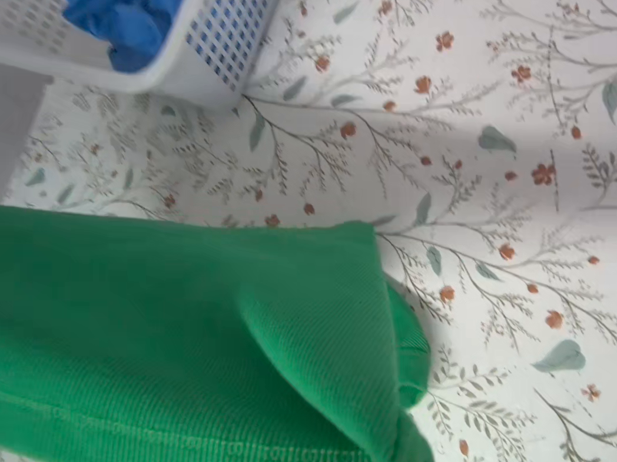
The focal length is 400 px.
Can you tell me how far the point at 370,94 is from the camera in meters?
0.359

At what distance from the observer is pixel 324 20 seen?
407 millimetres

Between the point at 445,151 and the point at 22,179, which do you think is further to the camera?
the point at 22,179

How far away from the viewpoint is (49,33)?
1.902 feet

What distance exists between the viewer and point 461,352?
0.866ft

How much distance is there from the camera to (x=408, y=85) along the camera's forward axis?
1.117 feet

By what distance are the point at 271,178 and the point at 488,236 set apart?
0.683 feet

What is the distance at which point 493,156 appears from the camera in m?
0.286

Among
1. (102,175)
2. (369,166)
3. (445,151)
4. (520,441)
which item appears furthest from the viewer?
(102,175)

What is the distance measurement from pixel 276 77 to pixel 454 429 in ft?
1.125

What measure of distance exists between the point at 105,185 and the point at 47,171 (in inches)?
4.11

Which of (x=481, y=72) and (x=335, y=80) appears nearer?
(x=481, y=72)

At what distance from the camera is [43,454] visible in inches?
4.96

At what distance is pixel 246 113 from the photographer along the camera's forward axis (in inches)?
16.92

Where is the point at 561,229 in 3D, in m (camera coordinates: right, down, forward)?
(0.179, -0.002, 0.247)

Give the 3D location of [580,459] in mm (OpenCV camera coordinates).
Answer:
(172, 137, 208)

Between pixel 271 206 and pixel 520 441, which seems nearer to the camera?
pixel 520 441

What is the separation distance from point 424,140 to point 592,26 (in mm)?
150

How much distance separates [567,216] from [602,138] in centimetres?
5.9

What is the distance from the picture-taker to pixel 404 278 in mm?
301

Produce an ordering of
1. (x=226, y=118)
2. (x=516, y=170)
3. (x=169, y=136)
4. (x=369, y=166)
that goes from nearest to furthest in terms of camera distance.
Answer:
1. (x=516, y=170)
2. (x=369, y=166)
3. (x=226, y=118)
4. (x=169, y=136)

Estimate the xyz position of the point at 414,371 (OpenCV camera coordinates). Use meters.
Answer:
(0.077, 0.096, 0.270)

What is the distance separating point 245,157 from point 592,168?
30.8 centimetres
